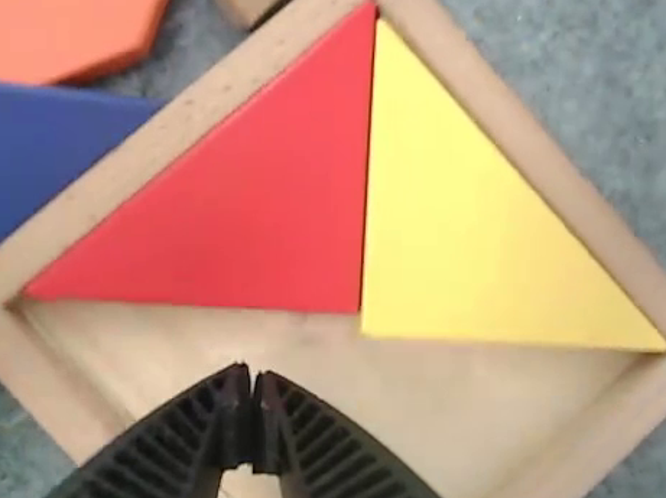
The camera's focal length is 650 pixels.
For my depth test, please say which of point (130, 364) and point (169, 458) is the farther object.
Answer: Point (130, 364)
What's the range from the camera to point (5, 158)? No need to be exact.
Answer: 14cm
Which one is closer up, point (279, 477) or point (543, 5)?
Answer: Point (279, 477)
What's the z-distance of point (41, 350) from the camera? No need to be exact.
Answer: 14cm
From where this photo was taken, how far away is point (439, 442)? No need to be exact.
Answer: 16cm
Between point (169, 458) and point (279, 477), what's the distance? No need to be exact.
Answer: 2cm
